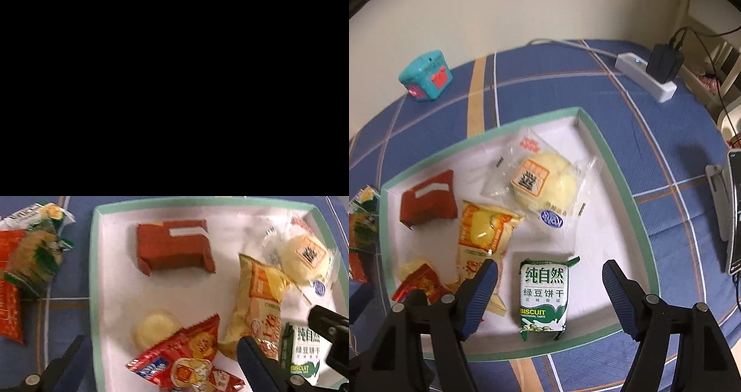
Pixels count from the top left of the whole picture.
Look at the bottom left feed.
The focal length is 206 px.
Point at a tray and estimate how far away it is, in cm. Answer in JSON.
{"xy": [96, 307], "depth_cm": 16.5}
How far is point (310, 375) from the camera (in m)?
0.14
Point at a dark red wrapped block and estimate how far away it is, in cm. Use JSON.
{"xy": [174, 247], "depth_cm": 18.4}
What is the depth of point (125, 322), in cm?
18.4
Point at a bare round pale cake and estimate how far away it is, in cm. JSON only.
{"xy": [156, 329], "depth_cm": 14.8}
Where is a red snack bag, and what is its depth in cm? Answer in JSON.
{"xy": [187, 370], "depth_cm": 13.1}
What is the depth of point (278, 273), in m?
0.17
